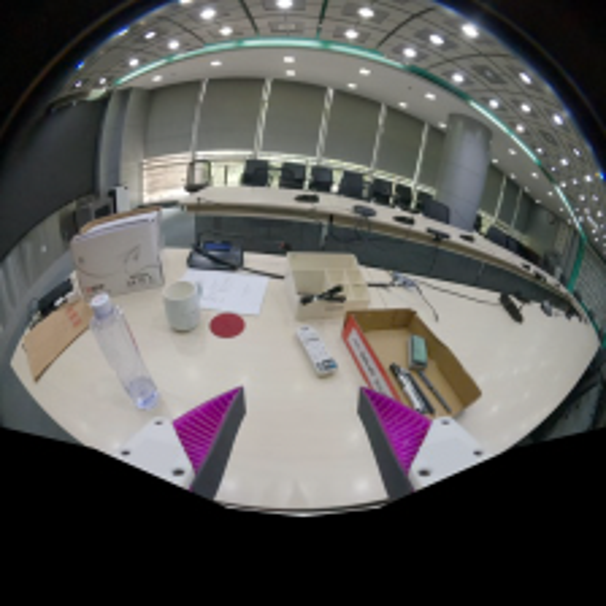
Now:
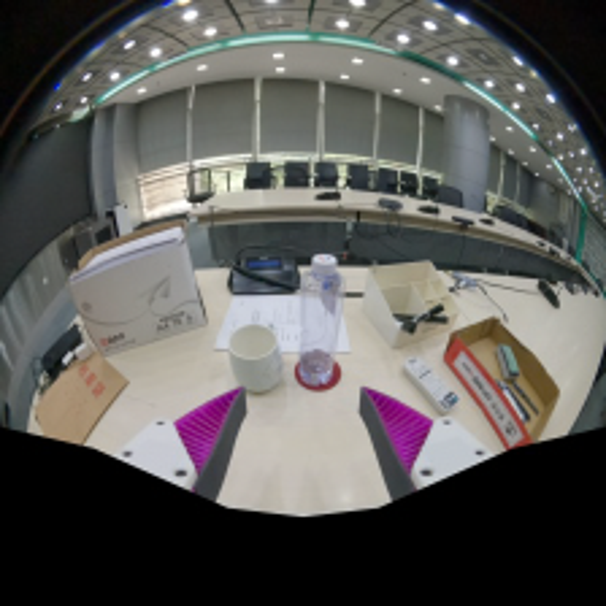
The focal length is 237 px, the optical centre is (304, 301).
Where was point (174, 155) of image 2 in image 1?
[179, 144]
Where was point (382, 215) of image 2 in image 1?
[353, 220]
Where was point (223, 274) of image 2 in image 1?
[185, 252]
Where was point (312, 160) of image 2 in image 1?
[309, 164]
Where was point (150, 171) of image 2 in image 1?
[154, 157]
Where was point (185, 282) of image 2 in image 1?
[150, 250]
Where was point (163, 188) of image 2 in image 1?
[165, 174]
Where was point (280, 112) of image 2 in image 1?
[285, 113]
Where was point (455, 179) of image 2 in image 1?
[447, 196]
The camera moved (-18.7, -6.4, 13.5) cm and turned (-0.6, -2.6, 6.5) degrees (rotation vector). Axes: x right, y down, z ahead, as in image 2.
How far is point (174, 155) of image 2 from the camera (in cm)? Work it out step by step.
Match in image 1: (179, 144)
Lens distortion: too large to triangulate
Estimated depth ≈ 366.8 cm
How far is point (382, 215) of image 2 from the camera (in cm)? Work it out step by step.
Match in image 1: (353, 220)
Lens distortion: too large to triangulate
Estimated depth ≈ 168.3 cm
